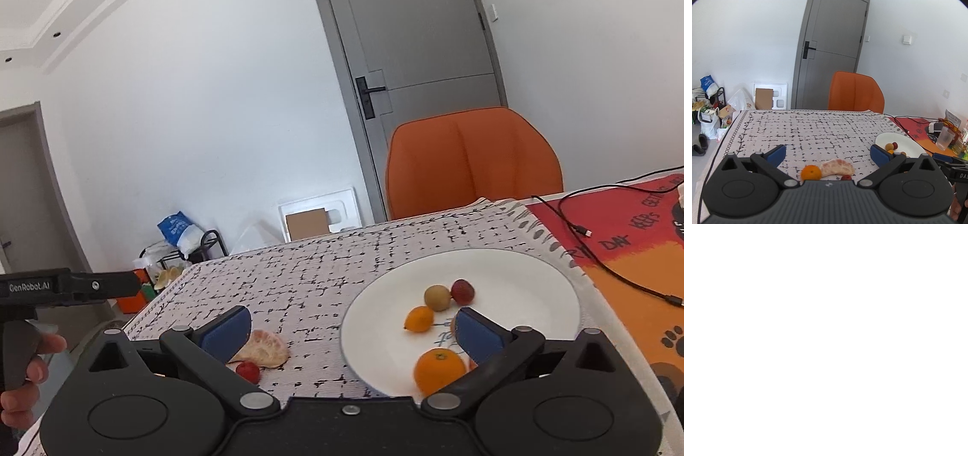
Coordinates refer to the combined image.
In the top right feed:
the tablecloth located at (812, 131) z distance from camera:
41.1 cm
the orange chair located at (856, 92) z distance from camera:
90.9 cm
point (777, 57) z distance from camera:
140.0 cm
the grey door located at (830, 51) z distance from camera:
157.1 cm
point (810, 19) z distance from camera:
127.9 cm
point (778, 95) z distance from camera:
161.2 cm
